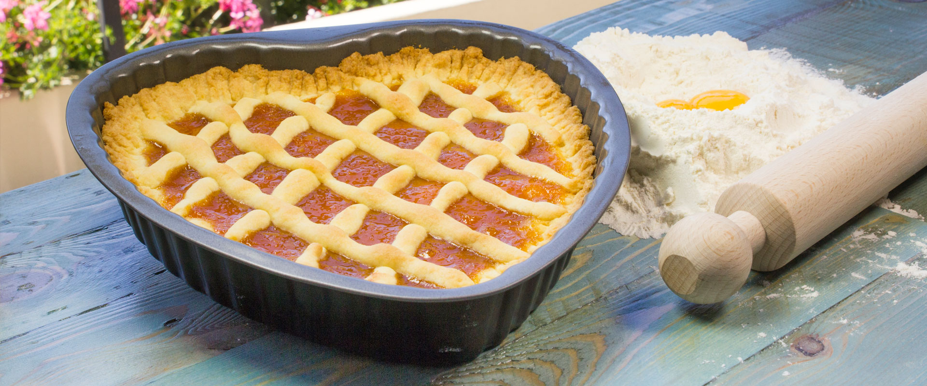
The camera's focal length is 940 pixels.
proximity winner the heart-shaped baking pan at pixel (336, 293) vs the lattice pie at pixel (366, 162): heart-shaped baking pan
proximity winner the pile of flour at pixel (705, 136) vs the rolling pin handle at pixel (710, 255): rolling pin handle
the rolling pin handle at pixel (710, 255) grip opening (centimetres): 3.9
